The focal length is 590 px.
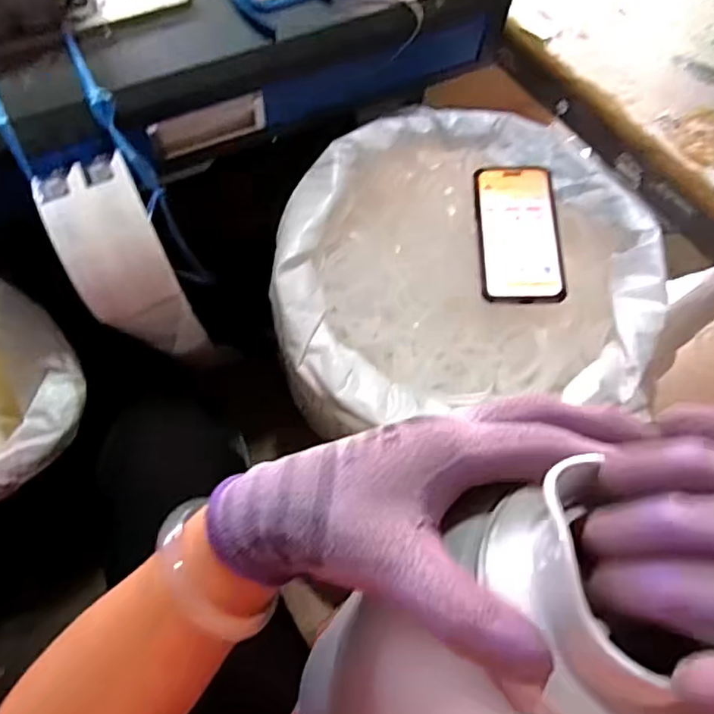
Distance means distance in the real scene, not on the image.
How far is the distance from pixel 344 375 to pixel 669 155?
36.8 cm

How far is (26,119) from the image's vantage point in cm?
46.4

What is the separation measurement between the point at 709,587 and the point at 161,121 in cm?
51.3

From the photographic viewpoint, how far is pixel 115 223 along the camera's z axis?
445mm

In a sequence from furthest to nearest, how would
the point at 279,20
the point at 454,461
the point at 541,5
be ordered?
1. the point at 541,5
2. the point at 279,20
3. the point at 454,461

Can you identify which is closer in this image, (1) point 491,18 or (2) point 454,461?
(2) point 454,461

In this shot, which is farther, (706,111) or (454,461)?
(706,111)

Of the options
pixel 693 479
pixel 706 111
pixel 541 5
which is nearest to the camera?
pixel 693 479

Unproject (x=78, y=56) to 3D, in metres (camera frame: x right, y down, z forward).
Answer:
(-0.228, -0.245, 0.476)

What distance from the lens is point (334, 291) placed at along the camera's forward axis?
0.630 metres

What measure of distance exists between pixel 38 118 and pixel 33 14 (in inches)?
3.16

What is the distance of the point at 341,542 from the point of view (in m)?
0.225

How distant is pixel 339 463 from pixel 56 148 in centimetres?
40.7

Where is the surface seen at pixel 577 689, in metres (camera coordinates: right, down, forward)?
(0.073, 0.111, 0.200)

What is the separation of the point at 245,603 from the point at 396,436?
0.383 feet

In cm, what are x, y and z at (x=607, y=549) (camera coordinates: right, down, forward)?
(8.4, 6.5, 20.3)

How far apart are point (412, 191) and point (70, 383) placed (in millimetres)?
438

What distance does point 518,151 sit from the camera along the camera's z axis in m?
0.652

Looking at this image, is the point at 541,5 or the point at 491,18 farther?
the point at 541,5

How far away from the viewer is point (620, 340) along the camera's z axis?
0.568m

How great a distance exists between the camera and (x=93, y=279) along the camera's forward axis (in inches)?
17.57

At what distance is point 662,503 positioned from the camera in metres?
0.197

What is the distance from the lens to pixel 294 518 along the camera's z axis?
0.238 m
